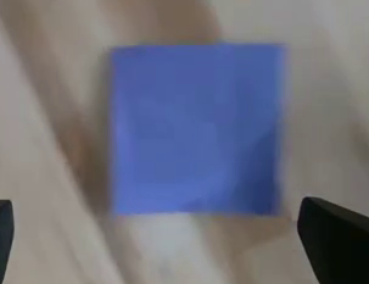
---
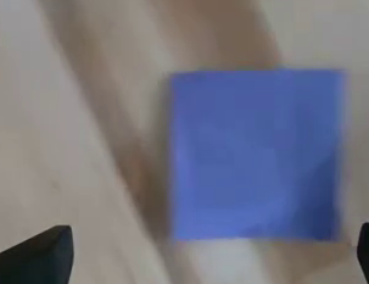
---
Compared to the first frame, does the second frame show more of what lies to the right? no
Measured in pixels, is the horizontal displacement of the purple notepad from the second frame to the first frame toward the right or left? left
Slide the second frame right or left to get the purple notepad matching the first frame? left
